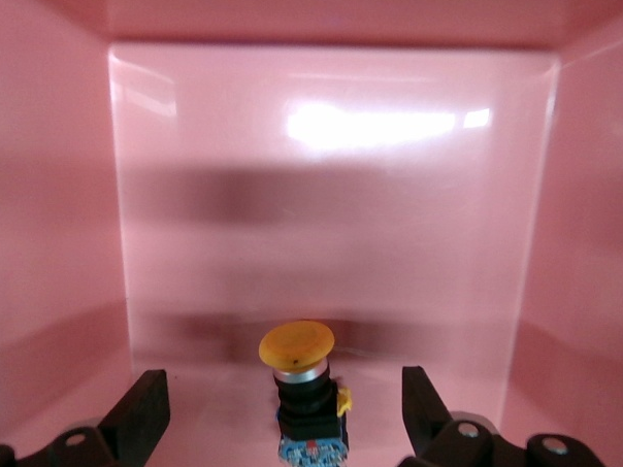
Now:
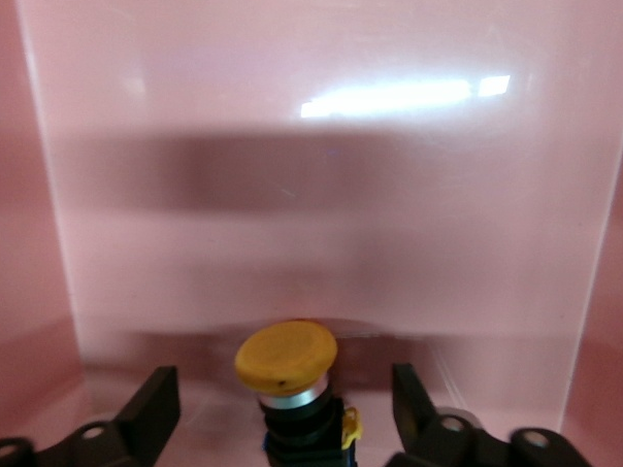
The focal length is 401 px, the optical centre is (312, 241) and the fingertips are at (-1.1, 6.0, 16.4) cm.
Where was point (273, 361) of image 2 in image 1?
[288, 346]
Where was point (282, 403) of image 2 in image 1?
[292, 378]
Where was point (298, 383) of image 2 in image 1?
[306, 363]
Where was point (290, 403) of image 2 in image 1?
[299, 379]
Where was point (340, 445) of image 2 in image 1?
[336, 413]
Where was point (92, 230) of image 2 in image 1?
[146, 236]
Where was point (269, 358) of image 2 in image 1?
[285, 344]
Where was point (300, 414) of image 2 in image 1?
[306, 388]
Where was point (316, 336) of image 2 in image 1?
[319, 330]
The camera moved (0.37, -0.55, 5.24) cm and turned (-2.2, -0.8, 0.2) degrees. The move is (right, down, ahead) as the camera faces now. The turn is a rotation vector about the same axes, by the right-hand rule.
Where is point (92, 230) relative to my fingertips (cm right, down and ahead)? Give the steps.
Same point in image 1: (146, 236)
Lens distortion: small
With the camera's turn undone = (146, 236) rotated by (2.2, 0.8, -0.2) degrees = (152, 221)
Parallax in x = 152 - 92 = 60 px
Pixels from centre = 152 - 312 = -160 px
Depth = (focal length * move right - pixels from centre * move ahead) / parallax = (401 * 0.37 - (-160) * 5.24) / 60 = (148.37 - (-838.4)) / 60 = 986.77 / 60 = 16.4 cm
Right of the camera = (x - centre x) * depth / focal length = (92 - 312) * 16.4 / 401 = -9.0 cm
Down from the camera = (y - centre y) * depth / focal length = (230 - 241) * 16.4 / 401 = -0.4 cm
Offset = (right, down, depth) - fingertips = (-9.0, -0.4, 16.4) - (-1.1, 6.0, 16.4) = (-7.9, -6.4, 0.0) cm
Between the fingers? no
